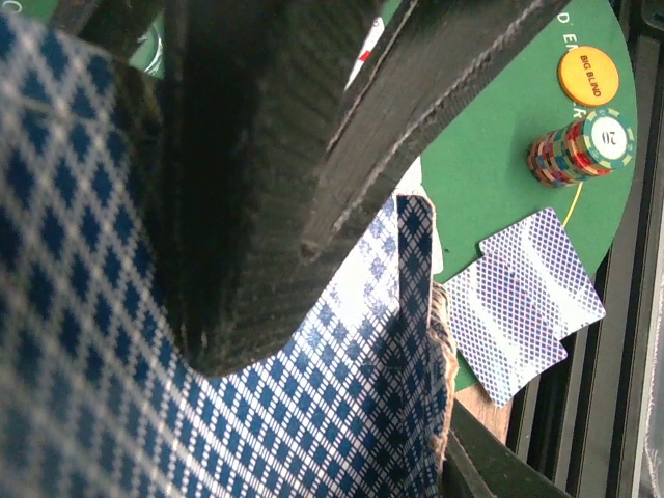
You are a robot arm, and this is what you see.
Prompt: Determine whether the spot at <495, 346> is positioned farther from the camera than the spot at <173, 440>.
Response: yes

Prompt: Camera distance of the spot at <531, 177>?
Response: approximately 292 mm

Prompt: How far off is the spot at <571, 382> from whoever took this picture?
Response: approximately 276 mm

